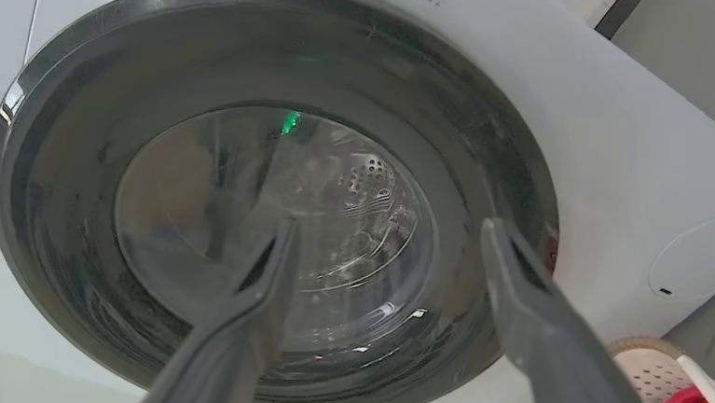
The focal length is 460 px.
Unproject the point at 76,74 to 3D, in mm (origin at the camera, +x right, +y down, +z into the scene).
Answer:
(-191, -87, 325)

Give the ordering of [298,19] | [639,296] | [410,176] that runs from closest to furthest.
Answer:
[298,19]
[410,176]
[639,296]

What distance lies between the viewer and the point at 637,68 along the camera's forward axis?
0.355 m

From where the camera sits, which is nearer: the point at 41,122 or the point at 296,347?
the point at 41,122

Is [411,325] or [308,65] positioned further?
[411,325]

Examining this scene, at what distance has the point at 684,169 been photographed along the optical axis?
407 millimetres

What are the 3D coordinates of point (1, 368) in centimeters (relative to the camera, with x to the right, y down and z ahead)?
(-83.3, 39.2, 110.2)

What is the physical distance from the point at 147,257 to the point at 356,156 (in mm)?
237

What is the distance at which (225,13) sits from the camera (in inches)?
11.36

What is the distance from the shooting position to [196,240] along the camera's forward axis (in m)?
0.489

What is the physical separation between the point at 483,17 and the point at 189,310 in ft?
1.363

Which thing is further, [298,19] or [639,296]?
[639,296]

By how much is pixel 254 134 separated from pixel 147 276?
202 mm

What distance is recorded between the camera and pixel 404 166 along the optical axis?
0.388m

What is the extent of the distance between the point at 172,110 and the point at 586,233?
38.8cm

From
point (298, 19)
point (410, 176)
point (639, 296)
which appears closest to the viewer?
point (298, 19)

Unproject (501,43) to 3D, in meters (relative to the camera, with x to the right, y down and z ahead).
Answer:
(0.109, -0.120, 0.345)

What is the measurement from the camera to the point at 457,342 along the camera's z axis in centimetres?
48.0

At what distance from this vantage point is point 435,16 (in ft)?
1.099

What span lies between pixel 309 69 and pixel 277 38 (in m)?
0.030

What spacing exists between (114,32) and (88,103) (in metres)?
0.068

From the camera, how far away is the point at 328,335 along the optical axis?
543 millimetres

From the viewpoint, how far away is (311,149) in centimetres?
42.8
